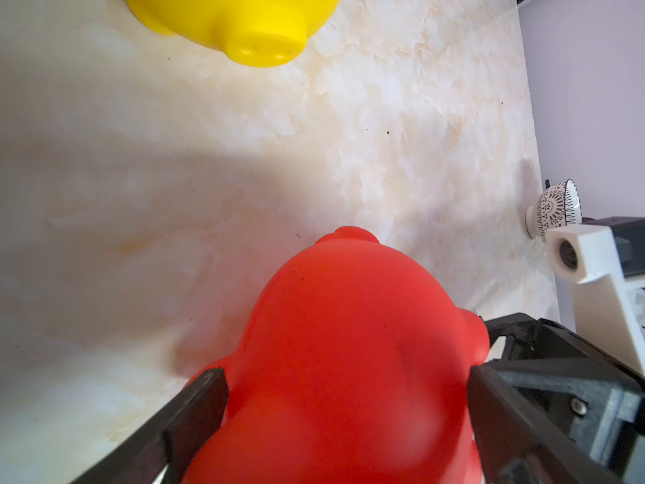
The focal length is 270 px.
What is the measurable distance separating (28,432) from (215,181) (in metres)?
0.115

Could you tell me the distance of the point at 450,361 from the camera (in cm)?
9.3

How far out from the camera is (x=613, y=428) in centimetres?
12.9

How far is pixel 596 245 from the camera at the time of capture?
0.479ft

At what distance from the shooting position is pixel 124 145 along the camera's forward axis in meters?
0.128

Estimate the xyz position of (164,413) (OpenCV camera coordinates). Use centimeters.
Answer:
(-4.1, 4.2, 7.6)

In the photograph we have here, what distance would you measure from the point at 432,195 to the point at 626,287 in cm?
15.8

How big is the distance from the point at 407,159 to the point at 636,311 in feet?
0.602

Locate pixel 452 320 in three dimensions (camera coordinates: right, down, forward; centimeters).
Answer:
(5.2, 2.9, 10.5)

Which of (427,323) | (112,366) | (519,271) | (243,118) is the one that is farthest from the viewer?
(519,271)

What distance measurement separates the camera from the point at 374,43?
231 millimetres

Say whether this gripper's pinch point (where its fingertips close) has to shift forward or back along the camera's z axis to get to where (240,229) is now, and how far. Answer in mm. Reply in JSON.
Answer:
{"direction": "forward", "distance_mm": 60}

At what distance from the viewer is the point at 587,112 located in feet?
1.551

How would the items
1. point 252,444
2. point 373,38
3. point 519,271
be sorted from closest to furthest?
point 252,444
point 373,38
point 519,271

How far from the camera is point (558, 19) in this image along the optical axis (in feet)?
1.576

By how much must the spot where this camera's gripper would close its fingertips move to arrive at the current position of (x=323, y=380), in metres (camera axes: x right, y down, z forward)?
(-0.007, -0.009, -0.014)

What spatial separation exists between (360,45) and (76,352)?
0.256m

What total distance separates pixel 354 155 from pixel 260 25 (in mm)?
120

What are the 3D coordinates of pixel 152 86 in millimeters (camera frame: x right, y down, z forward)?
(-81, -70, 135)

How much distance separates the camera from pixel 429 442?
0.259ft

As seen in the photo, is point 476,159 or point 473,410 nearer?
point 473,410

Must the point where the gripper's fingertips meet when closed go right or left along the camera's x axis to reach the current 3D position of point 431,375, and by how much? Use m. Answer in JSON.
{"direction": "right", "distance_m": 0.028}

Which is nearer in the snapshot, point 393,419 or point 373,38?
point 393,419

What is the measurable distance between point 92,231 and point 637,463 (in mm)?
273

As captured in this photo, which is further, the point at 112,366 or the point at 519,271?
the point at 519,271

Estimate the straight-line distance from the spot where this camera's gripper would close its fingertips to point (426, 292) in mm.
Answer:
45

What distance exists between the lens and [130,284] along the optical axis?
127 mm
